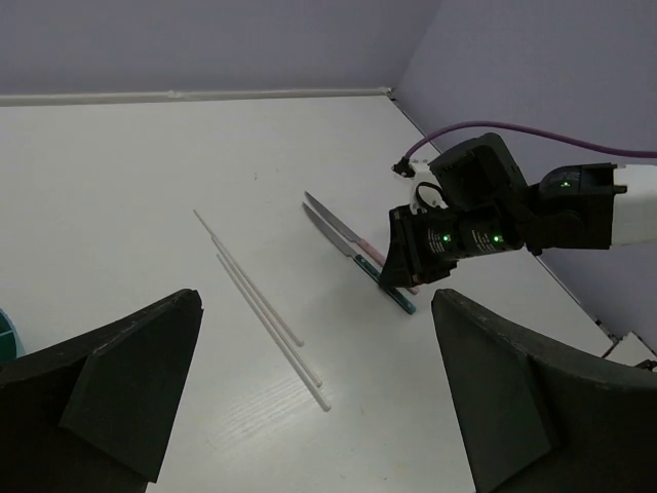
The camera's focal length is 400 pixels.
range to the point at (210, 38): 64.8 cm.
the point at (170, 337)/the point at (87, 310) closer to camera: The point at (170, 337).
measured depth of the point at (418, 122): 97.7 cm.
